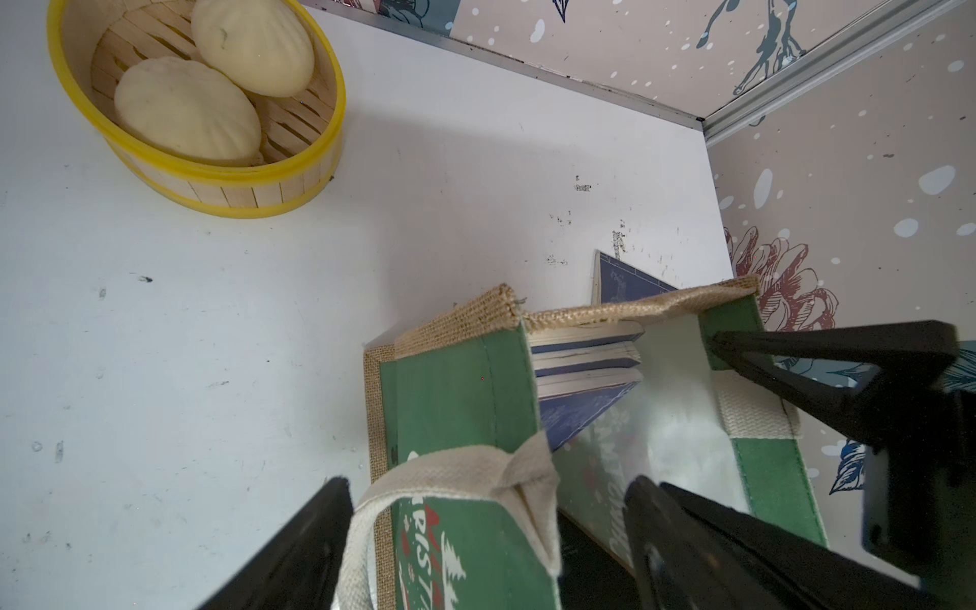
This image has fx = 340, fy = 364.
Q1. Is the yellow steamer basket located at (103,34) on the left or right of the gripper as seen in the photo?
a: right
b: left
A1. b

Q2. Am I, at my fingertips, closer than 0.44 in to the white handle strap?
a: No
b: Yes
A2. a

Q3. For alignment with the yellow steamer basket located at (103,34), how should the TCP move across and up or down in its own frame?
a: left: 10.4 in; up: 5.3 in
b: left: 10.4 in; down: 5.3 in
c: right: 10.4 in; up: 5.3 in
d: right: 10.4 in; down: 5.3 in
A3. a

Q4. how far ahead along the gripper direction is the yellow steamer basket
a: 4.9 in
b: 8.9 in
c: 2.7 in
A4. b

